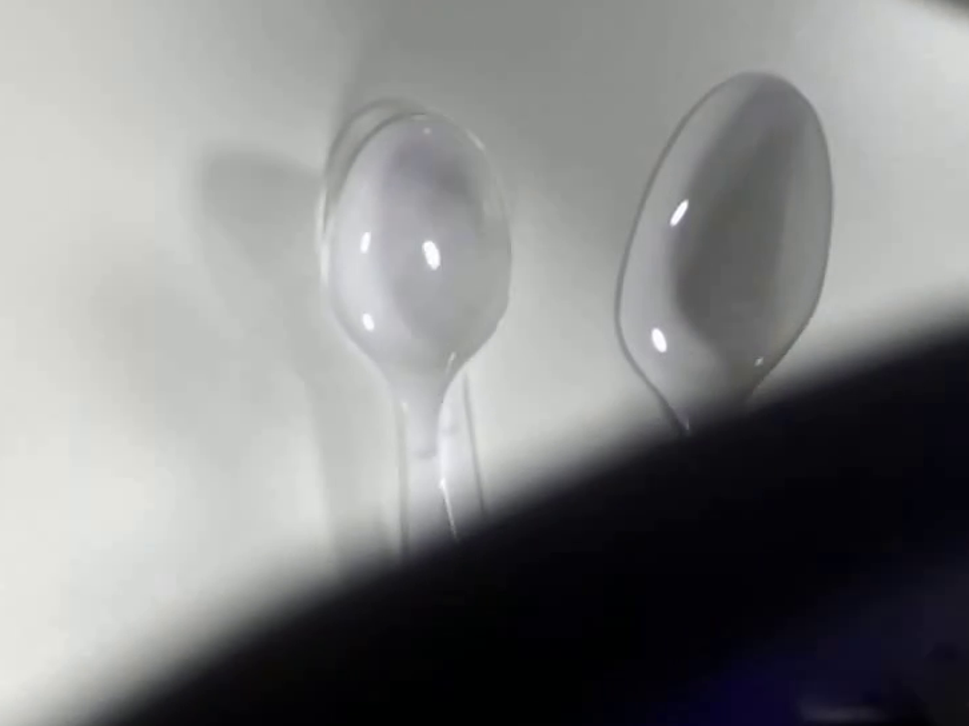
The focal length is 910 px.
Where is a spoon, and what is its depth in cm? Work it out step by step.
Location: (726, 260)
Edges: (679, 424), (780, 78)
Size in the image = √((780 - 679)² + (424 - 78)²) = 360 px
True size ≈ 8.9 cm
Distance from the camera = focal length × true size / size in the image = 910 × 8.9 / 360 = 22.5 cm
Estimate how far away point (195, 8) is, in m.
0.175
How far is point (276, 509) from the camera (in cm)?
19.6
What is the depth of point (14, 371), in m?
0.173
